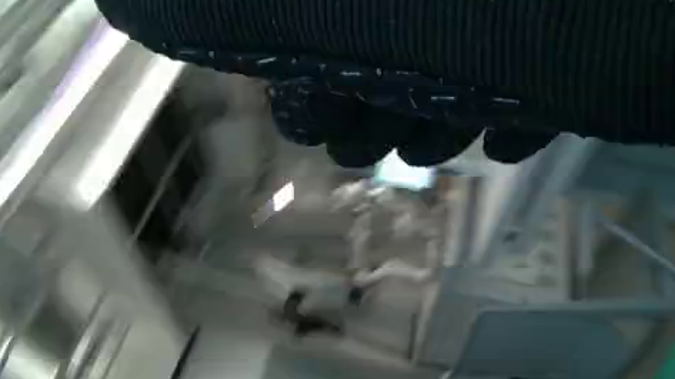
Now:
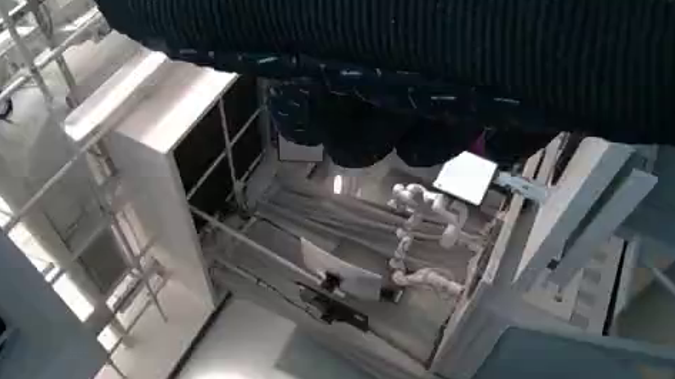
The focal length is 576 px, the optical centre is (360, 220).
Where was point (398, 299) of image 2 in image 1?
[365, 300]
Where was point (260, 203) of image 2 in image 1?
[210, 227]
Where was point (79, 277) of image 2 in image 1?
[32, 348]
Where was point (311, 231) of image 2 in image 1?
[268, 248]
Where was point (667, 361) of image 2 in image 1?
[639, 312]
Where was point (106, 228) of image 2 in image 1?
[52, 289]
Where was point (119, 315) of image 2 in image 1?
[85, 375]
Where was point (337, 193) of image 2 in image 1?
[286, 204]
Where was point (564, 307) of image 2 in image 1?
[529, 272]
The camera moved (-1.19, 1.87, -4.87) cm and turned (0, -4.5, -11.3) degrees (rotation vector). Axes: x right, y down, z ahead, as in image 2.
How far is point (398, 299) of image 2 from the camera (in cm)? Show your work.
Same point in image 1: (365, 300)
Lens distortion: small
With the camera's turn undone = (365, 300) rotated by (0, 4.5, 11.3) degrees = (394, 304)
Disparity in y = 304 - 299 = 5 px, too small to triangulate
Depth ≈ 433.2 cm
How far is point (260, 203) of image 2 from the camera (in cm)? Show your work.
Same point in image 1: (210, 227)
Lens distortion: small
With the camera's turn undone = (210, 227) rotated by (0, 4.5, 11.3) degrees = (259, 202)
Disparity in x = 259 - 260 = -1 px, too small to triangulate
Depth ≈ 471.5 cm
